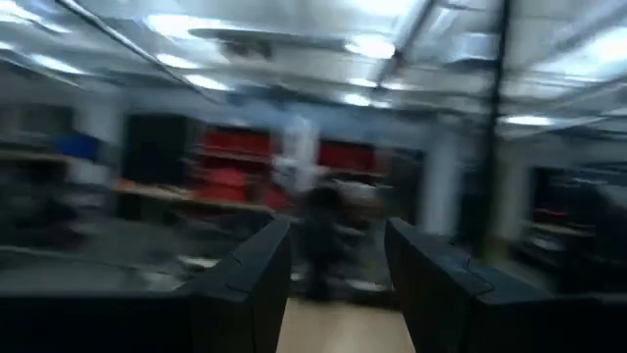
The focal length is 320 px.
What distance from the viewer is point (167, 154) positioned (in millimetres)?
3287

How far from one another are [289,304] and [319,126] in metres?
3.314

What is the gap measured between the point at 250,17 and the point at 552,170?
3561 mm

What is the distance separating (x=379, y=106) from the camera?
388.7cm

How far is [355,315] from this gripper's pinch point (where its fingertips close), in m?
0.652

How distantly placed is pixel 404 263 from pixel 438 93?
4.070 meters

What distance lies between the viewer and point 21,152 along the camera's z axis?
3.286m

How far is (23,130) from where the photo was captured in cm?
340.9

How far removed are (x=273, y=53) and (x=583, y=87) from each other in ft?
10.726

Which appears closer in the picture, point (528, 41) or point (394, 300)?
point (394, 300)

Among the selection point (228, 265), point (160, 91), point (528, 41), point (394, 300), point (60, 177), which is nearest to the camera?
point (228, 265)

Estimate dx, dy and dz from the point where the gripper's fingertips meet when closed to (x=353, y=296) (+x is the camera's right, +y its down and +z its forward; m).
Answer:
(0.080, 0.261, 0.654)

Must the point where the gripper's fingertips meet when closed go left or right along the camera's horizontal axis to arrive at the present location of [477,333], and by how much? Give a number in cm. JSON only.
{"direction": "right", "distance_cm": 2.0}

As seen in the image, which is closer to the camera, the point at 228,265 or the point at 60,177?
the point at 228,265

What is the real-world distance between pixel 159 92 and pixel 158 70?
297mm

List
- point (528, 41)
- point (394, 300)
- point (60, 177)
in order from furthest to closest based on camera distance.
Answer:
1. point (60, 177)
2. point (528, 41)
3. point (394, 300)

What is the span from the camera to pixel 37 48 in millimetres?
3626

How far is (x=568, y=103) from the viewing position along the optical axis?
3.477 m

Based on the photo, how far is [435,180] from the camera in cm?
374.1

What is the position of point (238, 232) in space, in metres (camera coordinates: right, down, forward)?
(-0.897, 0.611, 3.679)

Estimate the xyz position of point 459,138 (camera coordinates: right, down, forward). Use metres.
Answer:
(1.723, -0.494, 3.783)

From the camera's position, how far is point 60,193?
3.385 meters

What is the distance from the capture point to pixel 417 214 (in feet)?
12.161

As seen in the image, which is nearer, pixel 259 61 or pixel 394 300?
pixel 394 300

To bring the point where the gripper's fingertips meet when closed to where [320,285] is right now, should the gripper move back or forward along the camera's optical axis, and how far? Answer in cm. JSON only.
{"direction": "forward", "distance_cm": 64.7}

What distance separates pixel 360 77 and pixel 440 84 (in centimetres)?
90.2

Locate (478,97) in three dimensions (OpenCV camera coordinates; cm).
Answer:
(191.4, -97.0, 371.1)
